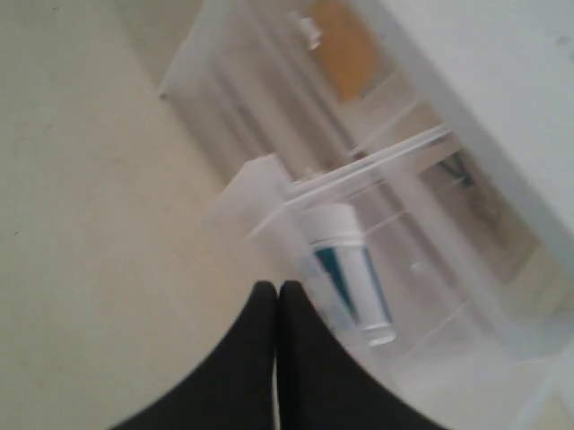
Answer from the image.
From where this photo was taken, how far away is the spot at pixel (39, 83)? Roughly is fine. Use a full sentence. The distance from the camera to the spot at pixel (39, 83) is 393 mm.
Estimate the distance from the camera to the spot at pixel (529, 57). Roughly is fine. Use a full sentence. From where the picture was taken, the spot at pixel (529, 57) is about 347 mm away.
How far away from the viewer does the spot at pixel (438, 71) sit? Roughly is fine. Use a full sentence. The z-distance from the camera to the spot at pixel (438, 71) is 250 mm.
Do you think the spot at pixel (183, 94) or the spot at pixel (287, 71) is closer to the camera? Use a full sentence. Of the spot at pixel (183, 94) and the spot at pixel (287, 71), the one in front from the camera's view is the spot at pixel (287, 71).
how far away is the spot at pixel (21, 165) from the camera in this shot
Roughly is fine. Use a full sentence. Seen from the camera, the spot at pixel (21, 165) lies at a depth of 348 mm.
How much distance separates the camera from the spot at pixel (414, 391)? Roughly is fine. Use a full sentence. The camera depth at the spot at pixel (414, 391) is 361 mm.
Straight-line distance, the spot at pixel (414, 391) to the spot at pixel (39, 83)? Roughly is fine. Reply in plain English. Straight-line distance, the spot at pixel (414, 391) to the spot at pixel (39, 83): 413 mm.
